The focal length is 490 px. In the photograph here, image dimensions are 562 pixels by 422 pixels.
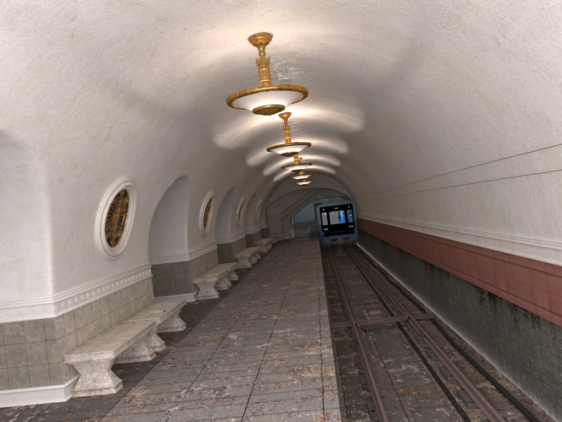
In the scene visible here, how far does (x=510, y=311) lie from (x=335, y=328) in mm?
5211

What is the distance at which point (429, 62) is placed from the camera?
5.48 m

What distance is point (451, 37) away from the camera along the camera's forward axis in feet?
15.2

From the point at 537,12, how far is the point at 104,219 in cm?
558

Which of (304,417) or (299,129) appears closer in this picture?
(304,417)

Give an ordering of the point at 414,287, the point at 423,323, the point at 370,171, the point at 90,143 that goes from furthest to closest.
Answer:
the point at 370,171 → the point at 414,287 → the point at 423,323 → the point at 90,143

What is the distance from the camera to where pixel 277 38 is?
19.8 feet

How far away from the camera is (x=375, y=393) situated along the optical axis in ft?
22.3

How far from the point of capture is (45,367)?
564 centimetres

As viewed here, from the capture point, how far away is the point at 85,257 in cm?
647

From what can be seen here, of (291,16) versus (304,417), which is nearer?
(304,417)

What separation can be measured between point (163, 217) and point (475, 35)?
867cm

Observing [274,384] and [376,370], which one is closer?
[274,384]

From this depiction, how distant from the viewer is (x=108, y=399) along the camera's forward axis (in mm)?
5488

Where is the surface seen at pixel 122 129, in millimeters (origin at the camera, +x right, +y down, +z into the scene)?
(-2043, -1052, 6281)

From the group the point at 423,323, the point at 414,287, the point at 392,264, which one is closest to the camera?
the point at 423,323

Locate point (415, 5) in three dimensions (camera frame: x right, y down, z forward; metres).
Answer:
(1.23, -1.87, 4.45)

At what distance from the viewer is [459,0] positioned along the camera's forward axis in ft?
13.1

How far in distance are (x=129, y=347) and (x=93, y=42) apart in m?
4.34

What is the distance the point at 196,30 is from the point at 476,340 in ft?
22.9

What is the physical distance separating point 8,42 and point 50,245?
2657 mm

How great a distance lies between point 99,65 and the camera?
15.7ft

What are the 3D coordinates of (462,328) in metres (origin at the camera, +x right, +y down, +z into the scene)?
(3.52, 2.27, 9.42)
